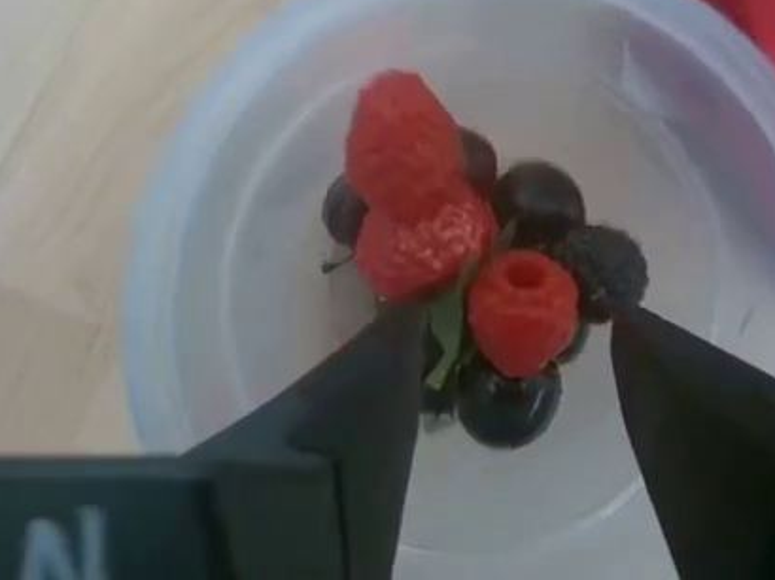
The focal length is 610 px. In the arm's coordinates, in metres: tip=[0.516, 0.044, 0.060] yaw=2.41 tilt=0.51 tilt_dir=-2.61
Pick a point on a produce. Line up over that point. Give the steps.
Produce: pixel (477, 278)
Spot straight below the gripper: (503, 341)
Offset right in the image ≈ -0.003 m
Offset up in the image ≈ 0.012 m
Image right, in the arm's axes = (cos(yaw), sin(yaw)) = (cos(2.41), sin(2.41)) = (-0.744, 0.668)
Image up, in the arm's axes = (-sin(yaw), cos(yaw)) = (-0.668, -0.744)
Move = offset right × image right + offset up × image up = -0.003 × (-0.744, 0.668) + 0.012 × (-0.668, -0.744) = (-0.006, -0.011) m
Goal = tip + move = (0.516, 0.044) + (-0.006, -0.011) = (0.510, 0.033) m
Length of the move = √((-0.006)² + (-0.011)²) = 0.013 m
Lined up already (within 0.02 m)? 0.013 < 0.02, so yes
